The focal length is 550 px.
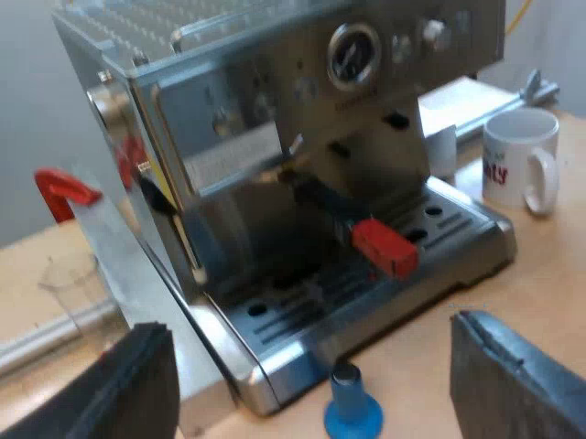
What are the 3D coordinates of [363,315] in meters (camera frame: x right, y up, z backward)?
(0.058, -0.075, -0.510)

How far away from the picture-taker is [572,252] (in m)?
0.598

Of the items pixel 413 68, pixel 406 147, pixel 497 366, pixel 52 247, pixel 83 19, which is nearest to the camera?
pixel 497 366

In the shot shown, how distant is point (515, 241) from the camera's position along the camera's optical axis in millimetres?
582

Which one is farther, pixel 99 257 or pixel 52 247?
pixel 52 247

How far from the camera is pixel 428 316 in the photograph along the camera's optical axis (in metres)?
0.562

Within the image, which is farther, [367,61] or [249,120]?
[367,61]

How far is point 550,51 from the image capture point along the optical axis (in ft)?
4.760

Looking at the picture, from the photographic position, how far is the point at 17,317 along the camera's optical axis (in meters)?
0.674

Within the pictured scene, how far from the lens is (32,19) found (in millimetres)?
936

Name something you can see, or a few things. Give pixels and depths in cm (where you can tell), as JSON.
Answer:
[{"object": "blue tamper", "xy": [352, 412], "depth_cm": 44.8}, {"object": "clear measuring glass", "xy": [73, 283]}, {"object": "white mug", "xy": [522, 160], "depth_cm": 62.8}, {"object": "red clamp", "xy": [64, 187], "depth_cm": 76.8}, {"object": "drip tray", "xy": [458, 229], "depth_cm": 57.2}, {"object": "steel espresso machine", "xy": [276, 110], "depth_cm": 38.2}]

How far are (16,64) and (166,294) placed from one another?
611mm

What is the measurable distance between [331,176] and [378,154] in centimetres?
6.2

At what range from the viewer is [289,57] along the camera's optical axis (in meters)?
0.371

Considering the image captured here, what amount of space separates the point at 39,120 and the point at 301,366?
0.787 metres

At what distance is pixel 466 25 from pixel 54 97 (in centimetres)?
82.0

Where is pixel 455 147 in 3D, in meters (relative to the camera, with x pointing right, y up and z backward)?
(0.202, 0.112, -0.726)

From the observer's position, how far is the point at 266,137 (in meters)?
0.388
